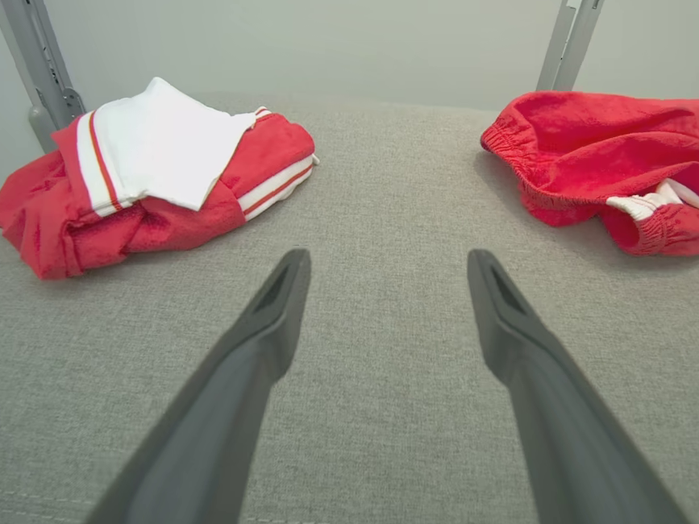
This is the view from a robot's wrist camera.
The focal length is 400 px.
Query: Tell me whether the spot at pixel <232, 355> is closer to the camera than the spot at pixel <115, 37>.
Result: yes
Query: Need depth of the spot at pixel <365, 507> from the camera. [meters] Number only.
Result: 0.183
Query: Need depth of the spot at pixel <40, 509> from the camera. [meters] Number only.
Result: 0.184
